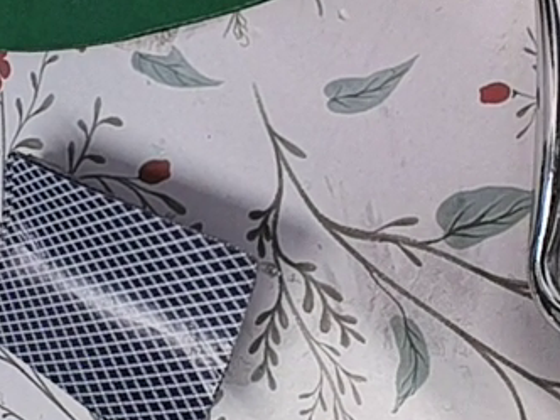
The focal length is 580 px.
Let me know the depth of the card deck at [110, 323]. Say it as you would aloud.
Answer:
fifteen centimetres
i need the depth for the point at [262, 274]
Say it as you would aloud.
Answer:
sixteen centimetres
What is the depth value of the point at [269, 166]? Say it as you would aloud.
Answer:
sixteen centimetres
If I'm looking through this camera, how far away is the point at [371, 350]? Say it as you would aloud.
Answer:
fifteen centimetres
